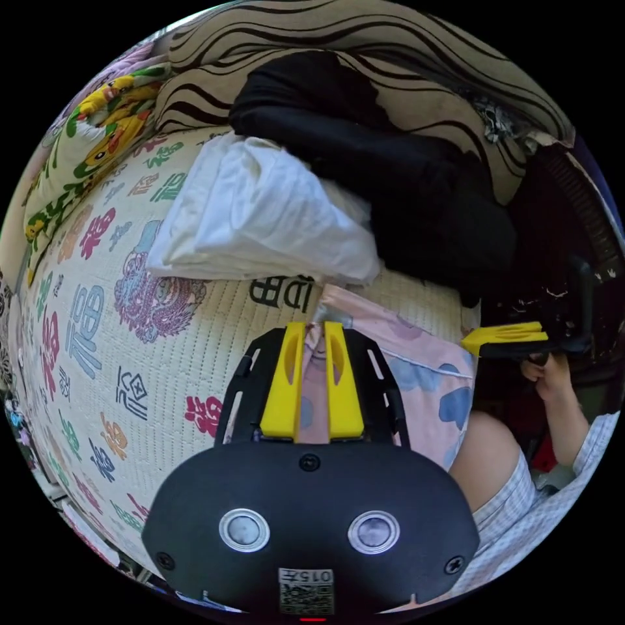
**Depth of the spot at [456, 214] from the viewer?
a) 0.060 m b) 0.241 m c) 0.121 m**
c) 0.121 m

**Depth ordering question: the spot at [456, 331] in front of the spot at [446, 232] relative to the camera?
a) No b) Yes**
a) No

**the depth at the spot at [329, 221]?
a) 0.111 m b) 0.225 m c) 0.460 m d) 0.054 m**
a) 0.111 m

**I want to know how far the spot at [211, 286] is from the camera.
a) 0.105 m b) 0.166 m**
b) 0.166 m

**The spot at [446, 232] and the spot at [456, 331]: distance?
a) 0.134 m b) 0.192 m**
a) 0.134 m

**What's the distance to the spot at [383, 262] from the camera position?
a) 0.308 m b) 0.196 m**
b) 0.196 m

